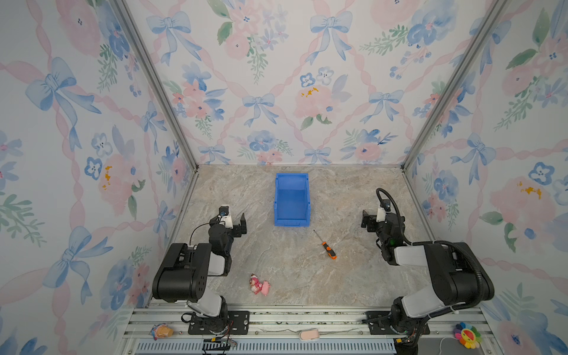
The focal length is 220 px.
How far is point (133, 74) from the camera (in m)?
0.782
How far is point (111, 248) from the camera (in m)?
0.667
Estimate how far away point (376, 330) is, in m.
0.736
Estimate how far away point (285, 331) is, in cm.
74.4
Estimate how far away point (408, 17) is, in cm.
74.5
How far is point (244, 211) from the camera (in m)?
1.041
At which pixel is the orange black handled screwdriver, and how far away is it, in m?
(327, 248), 0.916 m
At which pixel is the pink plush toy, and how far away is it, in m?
(257, 287), 0.799 m
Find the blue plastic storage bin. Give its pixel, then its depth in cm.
(292, 206), 108.6 cm
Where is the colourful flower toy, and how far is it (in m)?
(469, 335), 0.715 m
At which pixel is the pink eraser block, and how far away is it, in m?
(308, 335), 0.711 m
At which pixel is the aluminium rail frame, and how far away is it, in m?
(152, 329), 0.727 m
